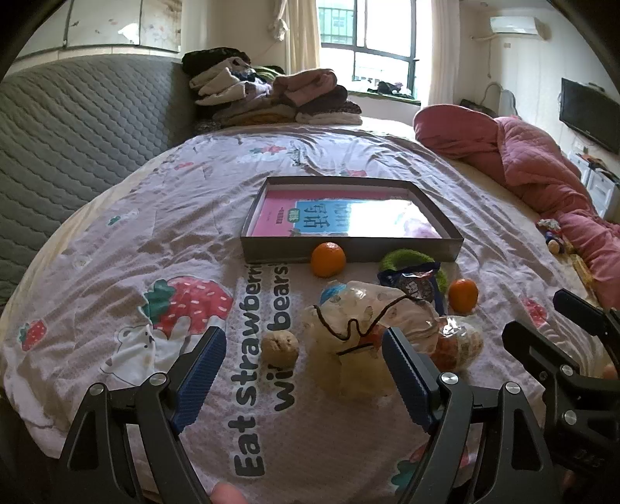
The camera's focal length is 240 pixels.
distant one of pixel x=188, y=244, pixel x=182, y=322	pixel x=188, y=244
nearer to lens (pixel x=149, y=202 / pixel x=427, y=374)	pixel x=427, y=374
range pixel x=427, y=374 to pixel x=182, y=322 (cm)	22.8
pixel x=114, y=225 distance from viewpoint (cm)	35.4
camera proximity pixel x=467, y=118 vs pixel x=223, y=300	pixel x=223, y=300
